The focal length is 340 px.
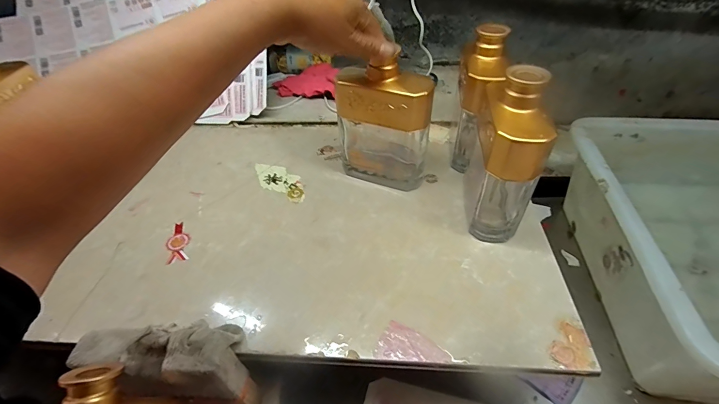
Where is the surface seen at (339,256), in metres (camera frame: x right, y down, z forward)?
(-0.022, 0.060, 0.376)

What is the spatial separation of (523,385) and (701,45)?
0.713m

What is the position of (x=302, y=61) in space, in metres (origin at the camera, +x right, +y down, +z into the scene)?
(-0.110, -0.272, 0.657)

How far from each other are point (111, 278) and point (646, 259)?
0.557 m

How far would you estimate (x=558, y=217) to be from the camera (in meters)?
0.577

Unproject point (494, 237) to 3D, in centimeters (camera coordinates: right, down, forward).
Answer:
(15.2, 3.9, 38.0)

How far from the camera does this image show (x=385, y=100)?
1.208ft

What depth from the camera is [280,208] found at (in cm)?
43.5

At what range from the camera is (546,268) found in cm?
35.0

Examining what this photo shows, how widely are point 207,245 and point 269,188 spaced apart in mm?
110

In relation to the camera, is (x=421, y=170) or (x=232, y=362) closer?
(x=232, y=362)

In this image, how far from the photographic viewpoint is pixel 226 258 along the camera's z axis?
0.382 metres

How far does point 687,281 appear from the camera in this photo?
42.3 cm

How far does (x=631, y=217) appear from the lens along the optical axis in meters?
0.362

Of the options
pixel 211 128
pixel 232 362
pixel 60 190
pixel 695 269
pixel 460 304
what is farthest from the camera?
pixel 211 128

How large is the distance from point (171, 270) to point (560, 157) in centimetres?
69.9

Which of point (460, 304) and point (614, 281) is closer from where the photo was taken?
point (460, 304)

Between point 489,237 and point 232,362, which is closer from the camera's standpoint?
point 232,362

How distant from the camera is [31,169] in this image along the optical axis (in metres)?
0.162

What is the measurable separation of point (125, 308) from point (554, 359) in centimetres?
40.7

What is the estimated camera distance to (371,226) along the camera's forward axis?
40.3cm

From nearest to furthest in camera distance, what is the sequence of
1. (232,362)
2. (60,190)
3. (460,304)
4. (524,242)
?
1. (60,190)
2. (232,362)
3. (460,304)
4. (524,242)

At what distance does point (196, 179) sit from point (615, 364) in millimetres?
583
